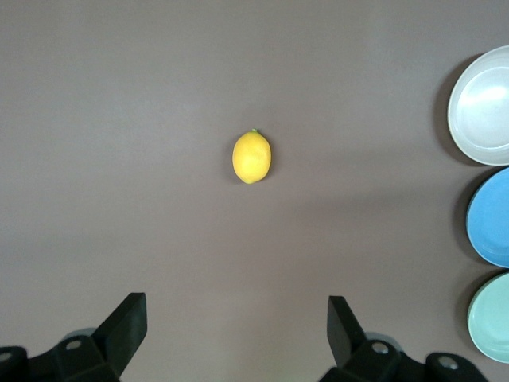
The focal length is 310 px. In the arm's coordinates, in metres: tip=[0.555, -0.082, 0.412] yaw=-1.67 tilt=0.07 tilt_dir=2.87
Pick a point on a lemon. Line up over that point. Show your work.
Lemon: pixel (251, 150)
Spot straight below the gripper: (253, 195)
Offset right in the image ~ 0.000 m
Offset up in the image ~ 0.079 m
Image right, in the arm's axes = (cos(yaw), sin(yaw)) = (cos(-1.67), sin(-1.67)) = (-0.099, -0.995)
Image up, in the arm's axes = (-sin(yaw), cos(yaw)) = (0.995, -0.099)
Move = offset right * image right + offset up * image up = 0.000 * (-0.099, -0.995) + 0.079 * (0.995, -0.099) = (0.079, -0.008) m
Target = tip + move = (0.555, -0.082) + (0.079, -0.008) = (0.634, -0.090) m
Distance to move = sqrt(0.079**2 + (-0.008)**2) = 0.079 m
Lined up before moving (within 0.02 m)? 0.079 >= 0.02, so no
